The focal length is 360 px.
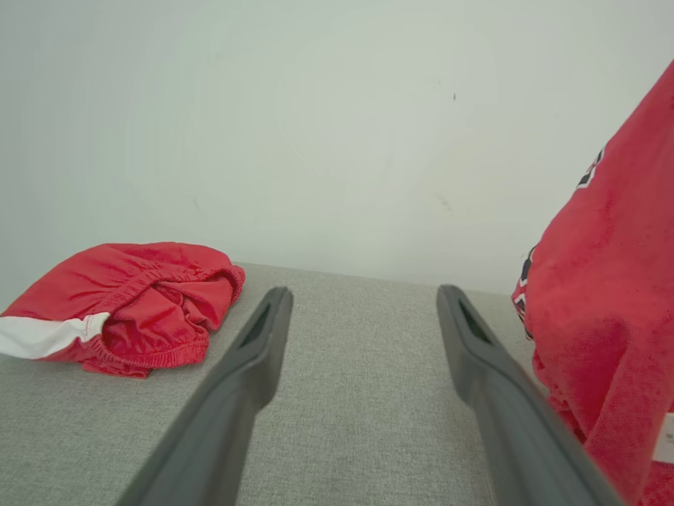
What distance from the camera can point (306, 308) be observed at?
39.0 cm

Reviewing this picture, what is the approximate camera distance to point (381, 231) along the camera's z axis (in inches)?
25.65

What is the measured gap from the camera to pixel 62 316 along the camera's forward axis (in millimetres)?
286

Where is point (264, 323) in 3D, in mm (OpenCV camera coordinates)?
(-18, 18, 91)

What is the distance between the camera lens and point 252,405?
3.01 inches

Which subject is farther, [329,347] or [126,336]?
[329,347]

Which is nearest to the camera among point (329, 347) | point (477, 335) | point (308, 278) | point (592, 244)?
point (477, 335)

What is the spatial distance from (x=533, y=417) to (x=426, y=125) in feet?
1.923

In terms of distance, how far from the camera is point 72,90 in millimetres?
613

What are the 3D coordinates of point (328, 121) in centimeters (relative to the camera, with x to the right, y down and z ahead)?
(-1.3, -21.3, 59.8)

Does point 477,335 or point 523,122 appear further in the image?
point 523,122

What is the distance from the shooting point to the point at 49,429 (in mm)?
238

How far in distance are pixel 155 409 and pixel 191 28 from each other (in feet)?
1.840

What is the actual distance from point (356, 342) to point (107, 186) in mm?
575

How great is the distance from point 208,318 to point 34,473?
0.152 meters

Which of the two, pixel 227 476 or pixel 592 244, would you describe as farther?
pixel 592 244

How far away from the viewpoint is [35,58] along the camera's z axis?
0.600 meters

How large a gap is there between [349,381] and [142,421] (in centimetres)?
15.0

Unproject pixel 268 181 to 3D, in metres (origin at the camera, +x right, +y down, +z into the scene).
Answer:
(-0.117, -0.123, 0.638)

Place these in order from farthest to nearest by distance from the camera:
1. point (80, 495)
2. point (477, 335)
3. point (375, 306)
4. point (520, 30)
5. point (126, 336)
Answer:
1. point (520, 30)
2. point (375, 306)
3. point (126, 336)
4. point (80, 495)
5. point (477, 335)

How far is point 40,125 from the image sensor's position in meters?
0.637

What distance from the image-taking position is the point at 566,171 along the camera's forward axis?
593 mm

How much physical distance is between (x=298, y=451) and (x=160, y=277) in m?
0.198
